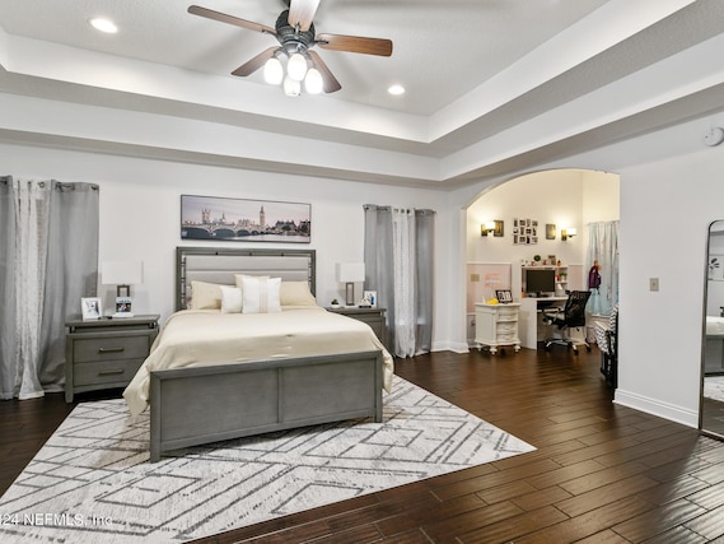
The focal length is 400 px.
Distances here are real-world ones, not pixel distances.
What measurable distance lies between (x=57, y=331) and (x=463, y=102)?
4852 mm

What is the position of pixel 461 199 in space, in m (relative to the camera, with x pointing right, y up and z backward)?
(1.51, 1.10, -6.01)

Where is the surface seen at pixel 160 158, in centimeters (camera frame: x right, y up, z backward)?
(-228, 129, -467)

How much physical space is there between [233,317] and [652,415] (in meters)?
3.88

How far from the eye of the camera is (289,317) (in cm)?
377

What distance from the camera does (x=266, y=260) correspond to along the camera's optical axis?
505 cm

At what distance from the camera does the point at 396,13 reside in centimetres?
291

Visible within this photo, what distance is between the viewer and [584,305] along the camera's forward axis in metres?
6.15

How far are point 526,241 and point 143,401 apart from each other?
21.0 ft

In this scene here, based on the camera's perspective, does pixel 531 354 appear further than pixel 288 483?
Yes

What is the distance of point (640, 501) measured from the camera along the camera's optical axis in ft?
7.02

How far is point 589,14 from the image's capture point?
9.07 ft

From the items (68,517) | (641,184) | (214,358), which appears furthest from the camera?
(641,184)

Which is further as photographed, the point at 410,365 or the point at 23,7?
the point at 410,365

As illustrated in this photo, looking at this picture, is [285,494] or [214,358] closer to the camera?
[285,494]

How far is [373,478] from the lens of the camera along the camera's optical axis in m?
2.44

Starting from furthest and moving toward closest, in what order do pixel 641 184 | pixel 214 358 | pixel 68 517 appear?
1. pixel 641 184
2. pixel 214 358
3. pixel 68 517

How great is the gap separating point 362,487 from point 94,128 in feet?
13.4

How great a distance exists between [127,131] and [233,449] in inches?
129

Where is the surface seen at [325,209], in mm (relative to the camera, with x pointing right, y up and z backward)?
(-495, 850, -5480)

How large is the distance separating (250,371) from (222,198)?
2.75 meters

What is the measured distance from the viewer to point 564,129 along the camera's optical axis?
3.65 m

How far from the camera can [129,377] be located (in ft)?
13.3
